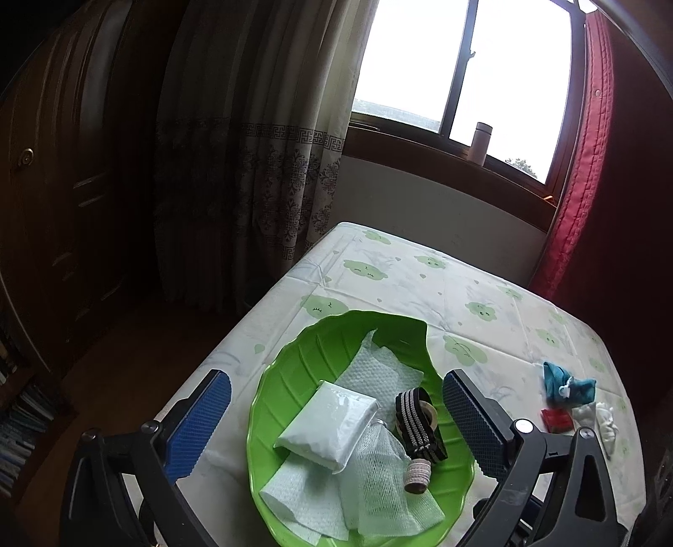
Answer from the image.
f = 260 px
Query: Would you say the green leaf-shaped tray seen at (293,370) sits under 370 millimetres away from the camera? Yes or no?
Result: yes
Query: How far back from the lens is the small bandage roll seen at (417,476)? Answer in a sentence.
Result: The distance between the lens and the small bandage roll seen at (417,476) is 134 millimetres.
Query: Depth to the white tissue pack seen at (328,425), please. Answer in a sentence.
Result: The estimated depth of the white tissue pack seen at (328,425) from the camera is 169 millimetres.
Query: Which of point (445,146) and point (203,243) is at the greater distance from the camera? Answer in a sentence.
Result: Comparing point (445,146) with point (203,243), the object at greater depth is point (203,243).
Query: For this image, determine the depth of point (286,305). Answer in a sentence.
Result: The range from the camera to point (286,305) is 308 millimetres.
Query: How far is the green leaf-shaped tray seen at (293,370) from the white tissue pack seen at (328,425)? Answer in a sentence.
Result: The white tissue pack seen at (328,425) lies at a distance from the green leaf-shaped tray seen at (293,370) of about 60 millimetres.
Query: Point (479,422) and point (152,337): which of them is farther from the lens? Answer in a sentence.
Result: From the camera's viewpoint, the farther of point (479,422) and point (152,337) is point (152,337).
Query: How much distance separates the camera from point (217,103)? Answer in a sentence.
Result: The depth of point (217,103) is 636 millimetres.
